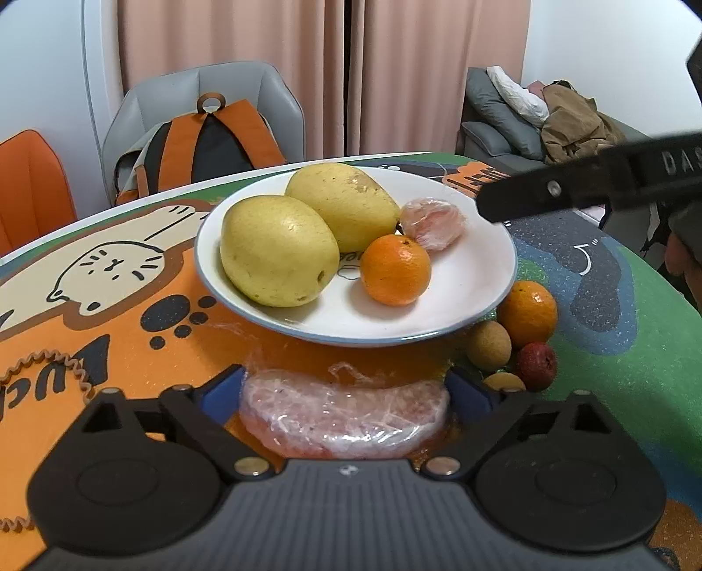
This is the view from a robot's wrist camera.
**Question:** Let's figure out how wide the orange at 395,266 is.
**Answer:** 39 mm.

**Question:** distance camera the red fruit at 537,363
**Answer:** 140 mm.

**Question:** Which is closer: the white plate, the orange at 395,266?
**Answer:** The orange.

**Question:** Find the distance between the backpack and the camera.
**Answer:** 546 mm.

**Question:** Say how far the white plate at 474,272 is from the backpack at 203,145.
**Answer:** 571 mm.

